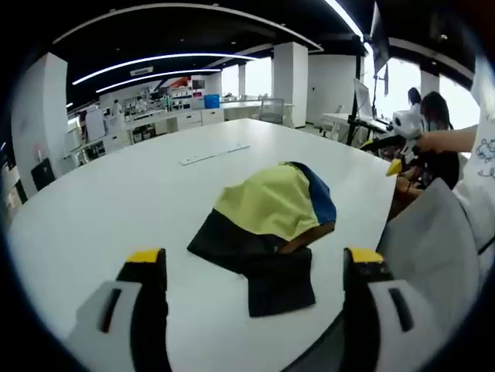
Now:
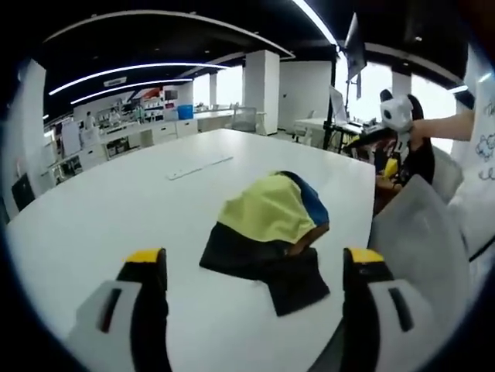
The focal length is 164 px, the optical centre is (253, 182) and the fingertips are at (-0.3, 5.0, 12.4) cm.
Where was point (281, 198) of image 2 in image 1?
[284, 190]
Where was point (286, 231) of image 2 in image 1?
[283, 226]
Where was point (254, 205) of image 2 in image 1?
[253, 195]
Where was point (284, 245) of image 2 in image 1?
[276, 241]
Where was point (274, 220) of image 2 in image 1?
[272, 212]
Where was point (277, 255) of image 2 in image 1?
[266, 250]
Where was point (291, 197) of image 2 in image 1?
[295, 189]
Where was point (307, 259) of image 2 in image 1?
[298, 259]
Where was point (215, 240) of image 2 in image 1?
[208, 227]
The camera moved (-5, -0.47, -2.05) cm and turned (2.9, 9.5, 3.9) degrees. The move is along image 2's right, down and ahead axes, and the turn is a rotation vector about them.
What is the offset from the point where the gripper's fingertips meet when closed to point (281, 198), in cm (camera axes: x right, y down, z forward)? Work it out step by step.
Match in image 1: (284, 190)
Lens distortion: small
Corrected for the turn = (284, 190) rotated by (-2.9, -9.5, -3.9) degrees = (257, 197)
Shift in x = 257 - 281 = -24 px
Pixels from centre = 257 - 253 = 4 px
Depth = (focal length * move right - pixels from centre * move ahead) / shift = (164 * (-5) - 4 * (-2.05)) / (-24) = (-820 - (-8.2)) / (-24) = -811.8 / (-24) = 33.8 cm
Right of the camera: about 5.9 cm
Down from the camera: about 3.4 cm
From the fingertips = (right, down, depth) - fingertips = (5.9, 3.4, 33.8) - (-0.3, 5.0, 12.4) = (6.2, -1.6, 21.4) cm
Would the fingertips close on that exact spot? no
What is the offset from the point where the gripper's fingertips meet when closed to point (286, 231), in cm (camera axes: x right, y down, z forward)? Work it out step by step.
Match in image 1: (283, 226)
Lens distortion: small
Corrected for the turn = (283, 226) rotated by (-2.9, -9.5, -3.9) degrees = (259, 233)
Shift in x = 259 - 286 = -27 px
Pixels from centre = 259 - 253 = 6 px
Depth = (focal length * move right - pixels from centre * move ahead) / shift = (164 * (-5) - 6 * (-2.05)) / (-27) = (-820 - (-12.3)) / (-27) = -807.7 / (-27) = 29.9 cm
Right of the camera: about 6.3 cm
Down from the camera: about 9.3 cm
From the fingertips = (right, down, depth) - fingertips = (6.3, 9.3, 29.9) - (-0.3, 5.0, 12.4) = (6.6, 4.3, 17.5) cm
Would the fingertips close on that exact spot? no
